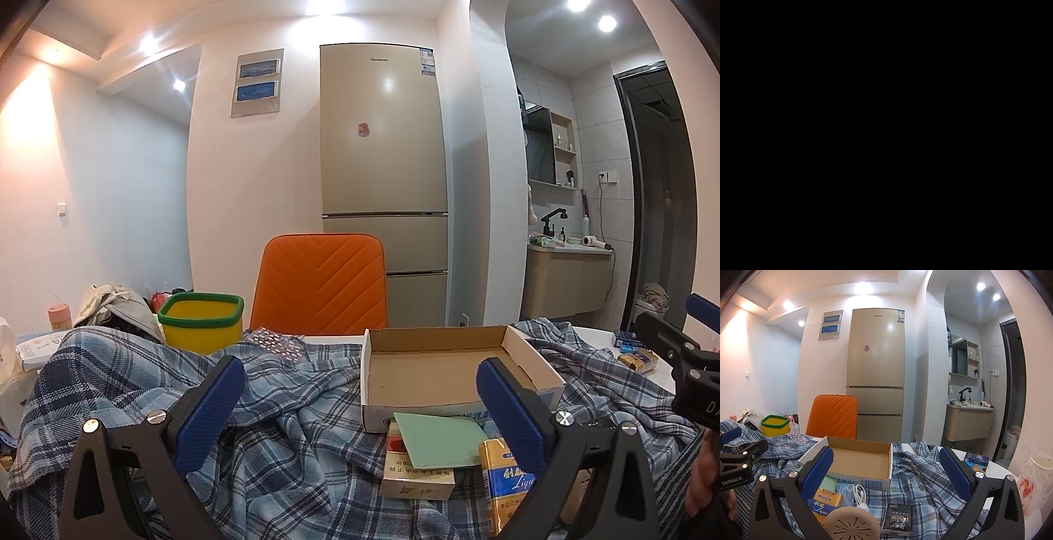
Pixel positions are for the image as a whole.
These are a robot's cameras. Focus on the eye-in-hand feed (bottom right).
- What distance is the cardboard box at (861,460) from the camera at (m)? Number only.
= 0.36
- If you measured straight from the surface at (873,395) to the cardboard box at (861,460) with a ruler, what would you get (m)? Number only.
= 0.79
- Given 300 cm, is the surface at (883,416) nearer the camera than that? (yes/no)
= yes
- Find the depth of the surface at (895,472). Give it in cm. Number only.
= 32
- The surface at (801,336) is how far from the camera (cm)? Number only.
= 247
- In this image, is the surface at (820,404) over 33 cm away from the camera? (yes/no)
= yes
